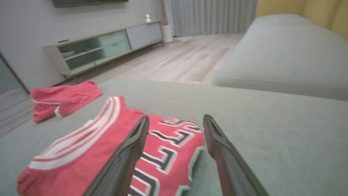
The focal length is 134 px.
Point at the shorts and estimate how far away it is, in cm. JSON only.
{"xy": [59, 99], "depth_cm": 34.8}
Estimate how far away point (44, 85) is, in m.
1.672
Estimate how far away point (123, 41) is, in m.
2.091
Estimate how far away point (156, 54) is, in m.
2.377
